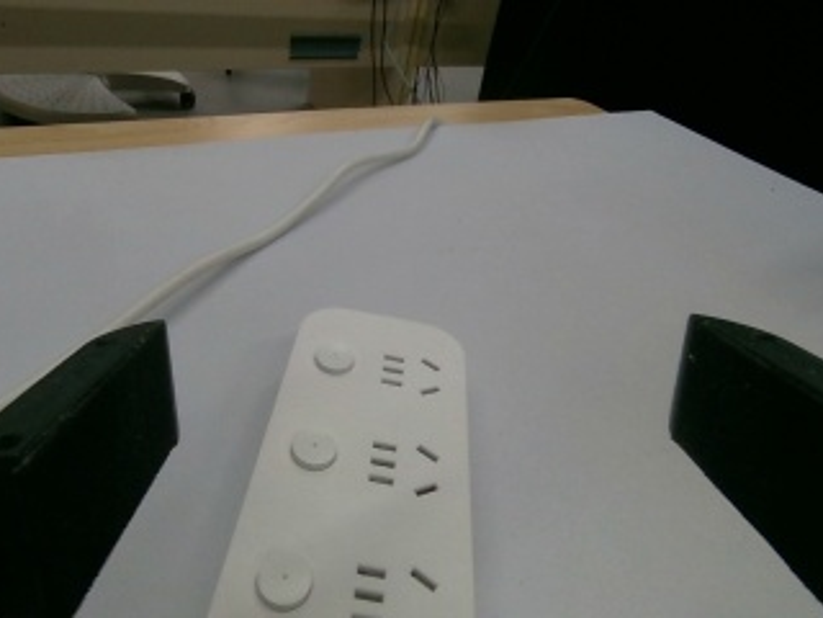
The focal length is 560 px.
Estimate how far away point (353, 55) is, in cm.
148.5
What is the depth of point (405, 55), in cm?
155.0
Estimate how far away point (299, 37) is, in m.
1.40
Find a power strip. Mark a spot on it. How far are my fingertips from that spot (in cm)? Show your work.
Where the fingertips would meet: at (413, 346), depth: about 11.4 cm
Power strip: at (351, 539), depth: about 15.5 cm
Forward = object depth - fingertip depth = 15.5 - 11.4 = 4.1 cm
Right of the fingertips: about -1.4 cm
Down from the fingertips: about 5.6 cm
Distance = sqrt(forward^2 + right^2 + down^2) = sqrt(4.1^2 + (-1.4)^2 + 5.6^2) = 7.1 cm
